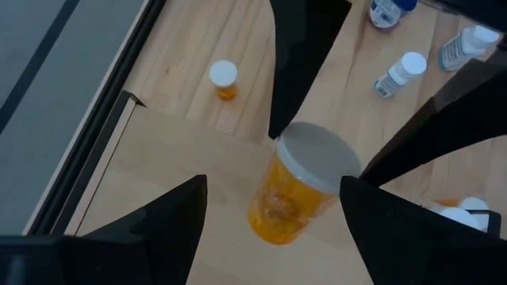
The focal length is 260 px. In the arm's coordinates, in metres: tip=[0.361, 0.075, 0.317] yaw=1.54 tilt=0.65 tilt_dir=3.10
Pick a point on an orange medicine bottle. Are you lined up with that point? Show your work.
Orange medicine bottle: at (295, 194)
Going straight down, the gripper lands at: (273, 197)
Error right in the picture: about 0.010 m
Error up in the picture: about 0.000 m
Picture right, in the arm's axes = (cos(yaw), sin(yaw)) = (cos(1.54), sin(1.54)) = (0.031, 1.000)
Picture up, in the arm's axes = (-sin(yaw), cos(yaw)) = (-1.000, 0.031)
Move = error right * picture right + error up * picture up = 0.010 * (0.031, 1.000) + 0.000 * (-1.000, 0.031) = (0.000, 0.010) m
New position = tip + move = (0.361, 0.075) + (0.000, 0.010) = (0.361, 0.085) m
Length of the move = sqrt(0.000^2 + 0.010^2) = 0.010 m
Lined up (within 0.02 m)? 0.010 < 0.02, so yes
